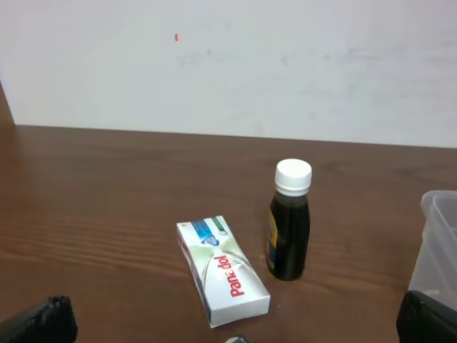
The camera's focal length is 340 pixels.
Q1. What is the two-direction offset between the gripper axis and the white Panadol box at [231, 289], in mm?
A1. Move 3 mm right and 122 mm down.

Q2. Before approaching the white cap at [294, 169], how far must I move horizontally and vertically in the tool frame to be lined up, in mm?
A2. Move the gripper 53 mm right and 35 mm down.

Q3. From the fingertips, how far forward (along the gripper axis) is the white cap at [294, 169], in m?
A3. Looks like 0.185 m.

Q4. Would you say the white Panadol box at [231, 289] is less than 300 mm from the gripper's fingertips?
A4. yes

